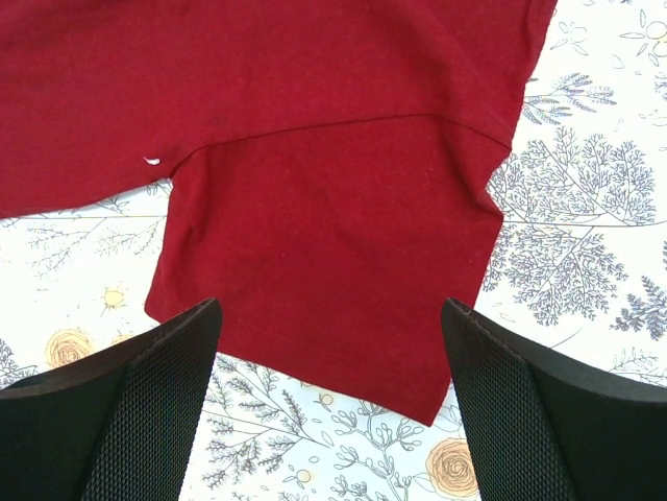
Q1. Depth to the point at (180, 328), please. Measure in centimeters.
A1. 11.2 cm

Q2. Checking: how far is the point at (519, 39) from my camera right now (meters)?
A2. 0.211 m

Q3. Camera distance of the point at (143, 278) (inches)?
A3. 10.1 in

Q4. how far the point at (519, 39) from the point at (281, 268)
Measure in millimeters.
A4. 178 mm

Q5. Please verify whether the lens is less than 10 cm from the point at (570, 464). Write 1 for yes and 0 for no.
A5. 1

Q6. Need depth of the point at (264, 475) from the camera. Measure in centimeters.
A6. 26.2 cm

